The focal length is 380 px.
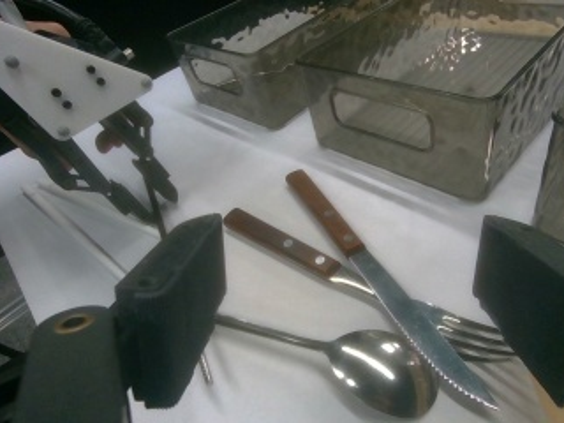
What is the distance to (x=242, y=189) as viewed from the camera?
0.318 m

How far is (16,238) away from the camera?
1.147 ft

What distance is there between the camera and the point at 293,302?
226 mm

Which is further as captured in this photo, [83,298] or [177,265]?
[83,298]

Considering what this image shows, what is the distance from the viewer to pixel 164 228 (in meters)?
0.307

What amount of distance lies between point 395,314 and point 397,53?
0.900 feet

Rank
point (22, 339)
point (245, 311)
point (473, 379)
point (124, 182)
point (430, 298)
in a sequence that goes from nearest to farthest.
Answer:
point (473, 379)
point (430, 298)
point (245, 311)
point (124, 182)
point (22, 339)

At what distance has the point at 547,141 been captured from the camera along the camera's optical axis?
0.263m

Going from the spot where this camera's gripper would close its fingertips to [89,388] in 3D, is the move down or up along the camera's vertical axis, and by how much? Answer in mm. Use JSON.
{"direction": "down", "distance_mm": 17}

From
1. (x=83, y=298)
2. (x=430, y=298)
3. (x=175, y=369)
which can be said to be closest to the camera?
(x=175, y=369)

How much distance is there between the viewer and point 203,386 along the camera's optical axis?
20.3 cm

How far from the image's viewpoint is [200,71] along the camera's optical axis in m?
0.405

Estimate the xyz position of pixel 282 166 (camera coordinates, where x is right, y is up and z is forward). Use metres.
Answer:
(0.002, 0.038, 0.326)

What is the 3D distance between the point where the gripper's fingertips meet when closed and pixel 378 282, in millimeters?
110

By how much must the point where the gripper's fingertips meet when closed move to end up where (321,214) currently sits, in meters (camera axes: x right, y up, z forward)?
(0.009, 0.005, 0.147)

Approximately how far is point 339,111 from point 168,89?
0.973 ft

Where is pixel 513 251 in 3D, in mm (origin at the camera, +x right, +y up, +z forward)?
(51, -9, 80)

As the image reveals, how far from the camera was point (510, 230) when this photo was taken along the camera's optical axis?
0.084 metres

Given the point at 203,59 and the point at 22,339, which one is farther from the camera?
the point at 22,339

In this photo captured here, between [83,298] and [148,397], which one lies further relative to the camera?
[83,298]

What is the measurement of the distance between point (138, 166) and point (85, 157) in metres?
0.041

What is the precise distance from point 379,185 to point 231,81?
18.3 cm

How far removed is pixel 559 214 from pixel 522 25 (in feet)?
0.957

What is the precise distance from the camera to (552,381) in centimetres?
6.9

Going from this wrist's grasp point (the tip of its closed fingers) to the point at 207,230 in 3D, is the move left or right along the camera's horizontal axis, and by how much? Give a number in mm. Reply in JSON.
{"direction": "left", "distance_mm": 35}

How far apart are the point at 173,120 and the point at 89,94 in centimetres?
21.3

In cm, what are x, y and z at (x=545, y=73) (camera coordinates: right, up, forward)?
(16.7, 8.8, 22.8)
